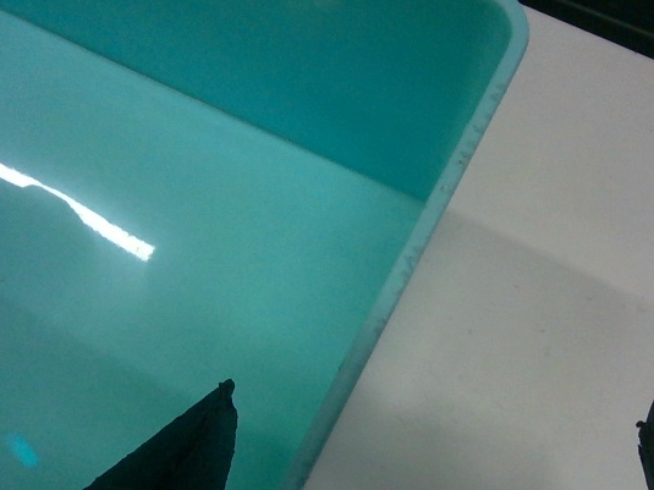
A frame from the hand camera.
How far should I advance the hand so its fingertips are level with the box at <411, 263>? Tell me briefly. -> 0.7 centimetres or so.
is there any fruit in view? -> No, none in view.
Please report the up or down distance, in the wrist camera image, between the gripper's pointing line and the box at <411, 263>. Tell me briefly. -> A correction of 2.9 centimetres up.
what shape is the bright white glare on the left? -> It's a long, thin streak with a slight kink in it.
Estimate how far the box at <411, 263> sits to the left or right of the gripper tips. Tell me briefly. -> Roughly 0.6 centimetres left.
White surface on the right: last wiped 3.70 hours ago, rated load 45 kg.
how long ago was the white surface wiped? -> 3.70 hours ago
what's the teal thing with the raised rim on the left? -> It's a teal plastic bin or tray.
